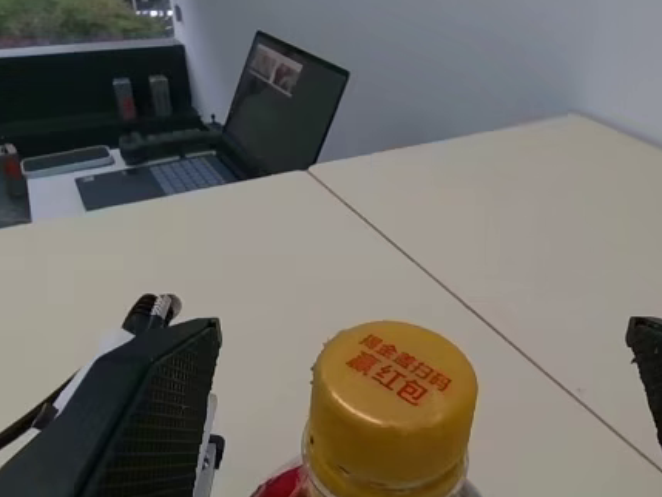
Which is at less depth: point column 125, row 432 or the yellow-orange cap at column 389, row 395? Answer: point column 125, row 432
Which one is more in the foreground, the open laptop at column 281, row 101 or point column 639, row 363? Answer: point column 639, row 363
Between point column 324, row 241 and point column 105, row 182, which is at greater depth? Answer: point column 105, row 182
